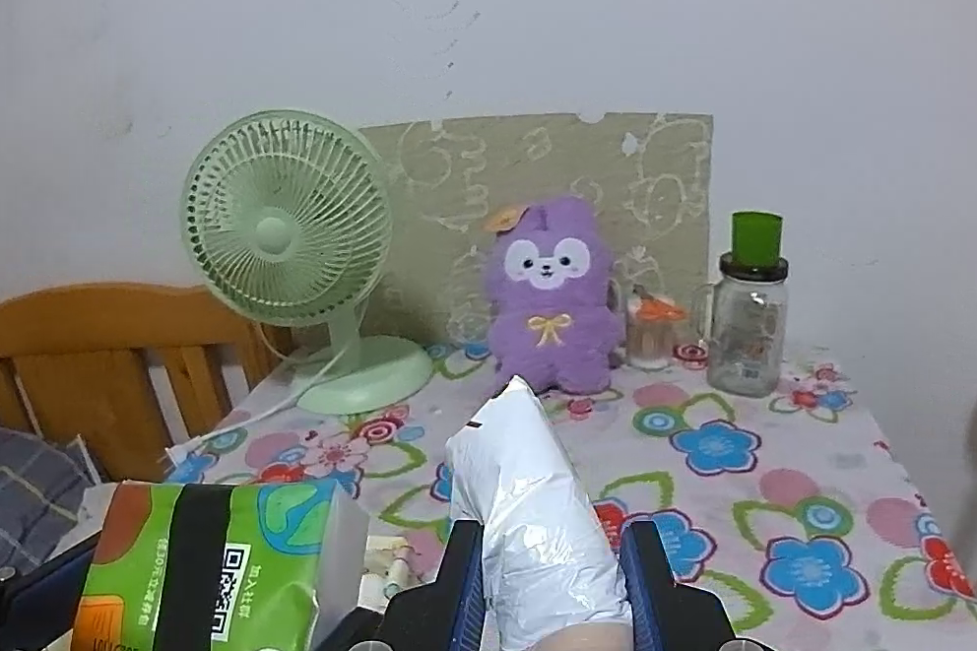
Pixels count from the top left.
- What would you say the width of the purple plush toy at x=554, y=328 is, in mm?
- Something like 125mm.
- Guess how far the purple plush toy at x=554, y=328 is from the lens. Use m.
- 0.621m from the camera.
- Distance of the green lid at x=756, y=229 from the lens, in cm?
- 55.5cm.
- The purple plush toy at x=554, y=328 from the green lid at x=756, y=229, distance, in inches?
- 9.0in or so.
